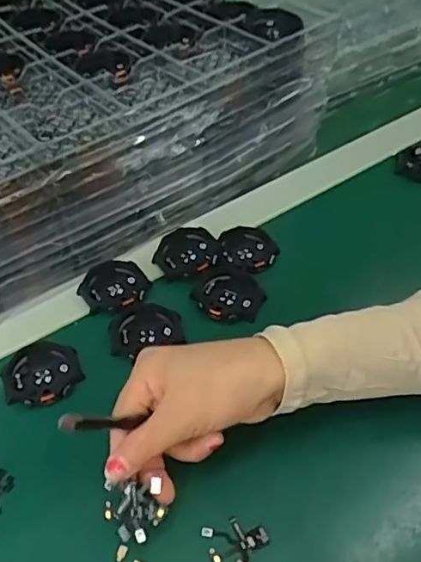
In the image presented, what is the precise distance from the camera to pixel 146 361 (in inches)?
12.35

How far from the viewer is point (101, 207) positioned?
1.395 feet

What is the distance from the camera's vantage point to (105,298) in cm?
43.1

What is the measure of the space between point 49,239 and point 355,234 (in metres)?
0.304

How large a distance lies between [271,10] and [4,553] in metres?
0.466

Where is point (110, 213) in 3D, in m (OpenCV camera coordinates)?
(-0.079, -0.052, 0.432)

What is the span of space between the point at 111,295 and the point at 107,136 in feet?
0.400

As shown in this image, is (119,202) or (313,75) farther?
(313,75)

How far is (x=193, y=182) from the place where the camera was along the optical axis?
18.84 inches

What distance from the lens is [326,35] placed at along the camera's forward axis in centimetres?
47.0

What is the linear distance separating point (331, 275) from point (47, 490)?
0.388 meters

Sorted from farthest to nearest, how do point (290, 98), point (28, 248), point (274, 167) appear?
1. point (274, 167)
2. point (290, 98)
3. point (28, 248)

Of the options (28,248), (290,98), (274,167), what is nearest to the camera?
(28,248)

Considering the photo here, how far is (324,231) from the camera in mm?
558

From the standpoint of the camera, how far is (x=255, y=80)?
46.1 centimetres

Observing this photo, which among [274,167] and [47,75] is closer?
[47,75]

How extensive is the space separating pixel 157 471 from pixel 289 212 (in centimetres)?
30.0

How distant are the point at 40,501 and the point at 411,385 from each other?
242mm

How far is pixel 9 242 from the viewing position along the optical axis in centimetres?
39.1

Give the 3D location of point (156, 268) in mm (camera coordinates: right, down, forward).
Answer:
(-45, -10, 458)

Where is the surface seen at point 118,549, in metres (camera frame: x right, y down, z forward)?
(-0.053, 0.155, 0.304)

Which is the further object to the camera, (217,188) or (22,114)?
(217,188)

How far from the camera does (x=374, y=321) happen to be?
32.0 cm
